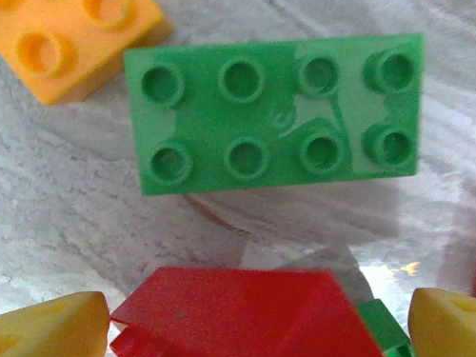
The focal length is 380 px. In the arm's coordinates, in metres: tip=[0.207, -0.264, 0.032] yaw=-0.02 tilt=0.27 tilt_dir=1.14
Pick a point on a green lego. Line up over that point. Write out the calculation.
Green lego: at (391, 339)
Where the gripper would land: (249, 278)
Gap right in the picture ≈ 0.036 m
Gap up in the picture ≈ -0.011 m
Picture right, in the arm's axes = (cos(yaw), sin(yaw)) = (cos(-0.02), sin(-0.02)) = (1.000, -0.020)
Picture up, in the arm's axes = (-sin(yaw), cos(yaw)) = (0.020, 1.000)
Move = gap right × picture right + gap up × picture up = 0.036 × (1.000, -0.020) + (-0.011) × (0.020, 1.000) = (0.036, -0.012) m
Goal = tip + move = (0.207, -0.264) + (0.036, -0.012) = (0.243, -0.276) m
Length of the move = √(0.036² + (-0.012)²) = 0.038 m
Lined up already (within 0.02 m)? 0.038 ≥ 0.02, so no
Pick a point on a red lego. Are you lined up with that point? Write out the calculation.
Red lego: at (211, 332)
Where the gripper would land: (249, 278)
Gap right in the picture ≈ -0.011 m
Gap up in the picture ≈ 0.010 m, ignoring height (the point only appears below the landing spot because of the viewpoint)
Picture right, in the arm's axes = (cos(yaw), sin(yaw)) = (cos(-0.02), sin(-0.02)) = (1.000, -0.020)
Picture up, in the arm's axes = (-sin(yaw), cos(yaw)) = (0.020, 1.000)
Move = gap right × picture right + gap up × picture up = -0.011 × (1.000, -0.020) + 0.010 × (0.020, 1.000) = (-0.011, 0.010) m
Goal = tip + move = (0.207, -0.264) + (-0.011, 0.010) = (0.196, -0.254) m
Length of the move = √((-0.011)² + 0.010²) = 0.015 m
Lined up (within 0.02 m)? 0.015 < 0.02, so yes
